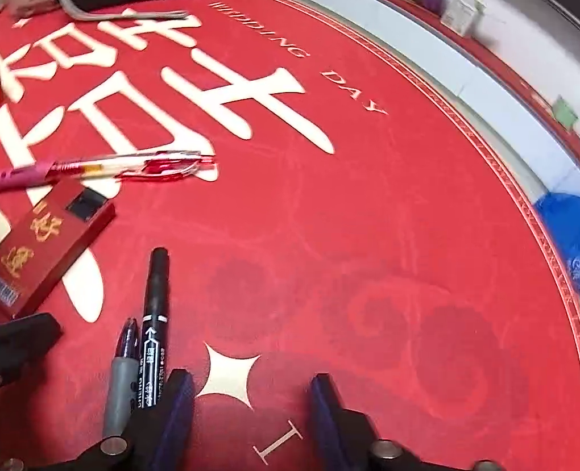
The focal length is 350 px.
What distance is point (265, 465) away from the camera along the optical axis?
10.7 cm

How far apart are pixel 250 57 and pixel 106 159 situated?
0.166m

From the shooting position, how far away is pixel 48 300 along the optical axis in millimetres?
118

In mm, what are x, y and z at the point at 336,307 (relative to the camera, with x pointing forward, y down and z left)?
(154, 32, -21)

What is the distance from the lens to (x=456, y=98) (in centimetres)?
132.0

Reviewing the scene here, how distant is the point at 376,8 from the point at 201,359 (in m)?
1.733

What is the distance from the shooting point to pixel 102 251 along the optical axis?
0.451 ft

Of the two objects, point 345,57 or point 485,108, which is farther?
point 485,108

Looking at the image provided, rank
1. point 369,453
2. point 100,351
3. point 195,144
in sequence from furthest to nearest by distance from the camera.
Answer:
point 195,144 → point 100,351 → point 369,453

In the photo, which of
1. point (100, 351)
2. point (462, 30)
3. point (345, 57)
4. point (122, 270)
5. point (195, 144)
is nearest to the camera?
point (100, 351)

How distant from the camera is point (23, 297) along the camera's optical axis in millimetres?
106

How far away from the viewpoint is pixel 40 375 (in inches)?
3.95

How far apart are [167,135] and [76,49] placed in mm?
161

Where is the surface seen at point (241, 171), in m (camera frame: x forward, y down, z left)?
(0.186, -0.035, 0.025)

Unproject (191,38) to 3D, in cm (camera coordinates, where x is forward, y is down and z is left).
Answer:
(27.2, -18.2, 8.1)

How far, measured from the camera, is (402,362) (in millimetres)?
147

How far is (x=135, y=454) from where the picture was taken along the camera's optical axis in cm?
6.6

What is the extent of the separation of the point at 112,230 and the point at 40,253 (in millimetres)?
36

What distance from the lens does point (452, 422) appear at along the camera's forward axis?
0.449ft

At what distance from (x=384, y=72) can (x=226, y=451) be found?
1.152 feet

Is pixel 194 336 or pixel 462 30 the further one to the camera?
pixel 462 30

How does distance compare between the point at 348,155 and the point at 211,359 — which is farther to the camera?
the point at 348,155

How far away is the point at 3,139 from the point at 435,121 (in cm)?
34.0
